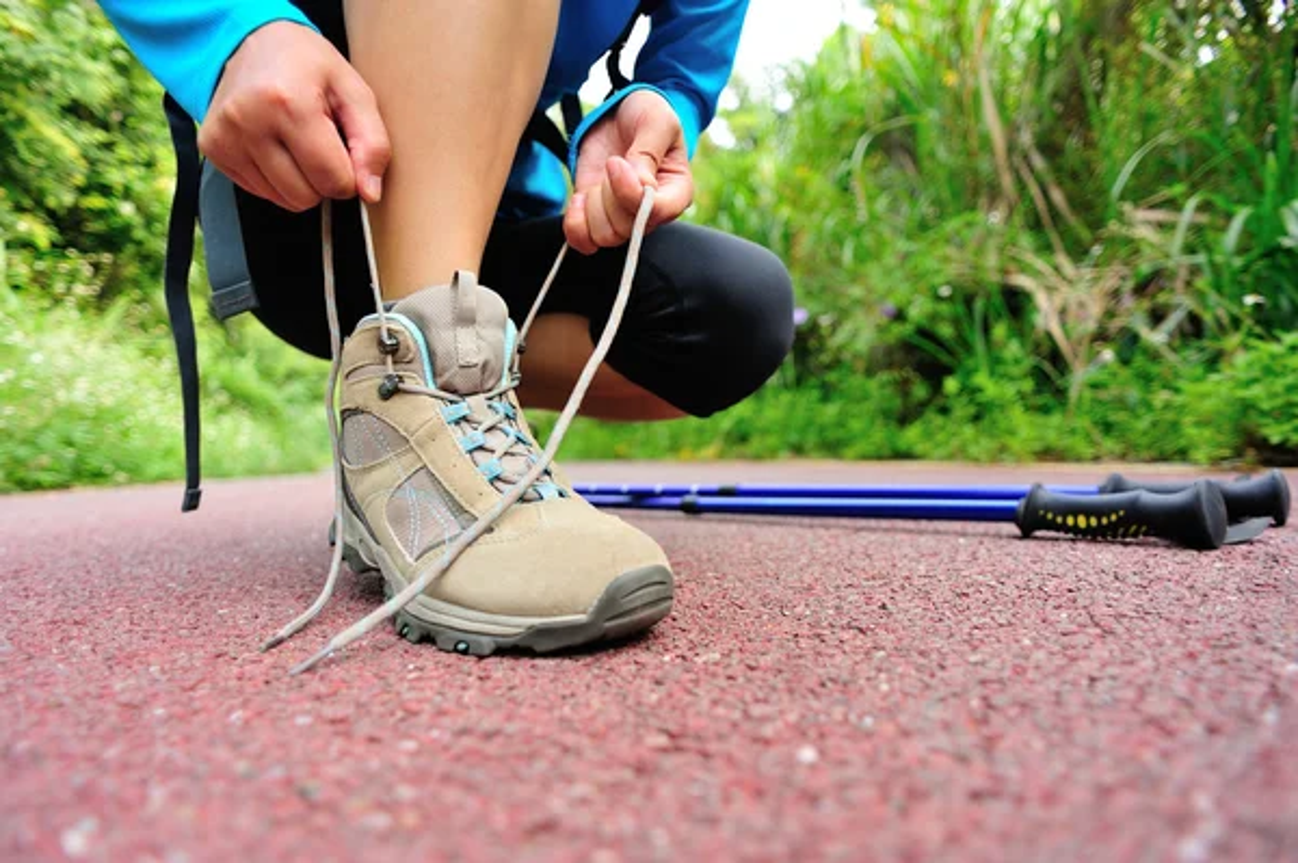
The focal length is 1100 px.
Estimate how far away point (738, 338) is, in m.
0.69
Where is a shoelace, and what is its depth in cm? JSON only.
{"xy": [440, 394], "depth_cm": 51.1}
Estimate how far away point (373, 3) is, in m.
0.53
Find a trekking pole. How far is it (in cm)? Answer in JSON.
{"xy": [1236, 496], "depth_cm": 68.2}
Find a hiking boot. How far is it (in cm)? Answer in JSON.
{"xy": [466, 472], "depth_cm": 49.7}
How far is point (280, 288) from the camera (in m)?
0.65
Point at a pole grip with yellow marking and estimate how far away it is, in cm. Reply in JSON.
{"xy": [1130, 515], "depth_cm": 64.0}
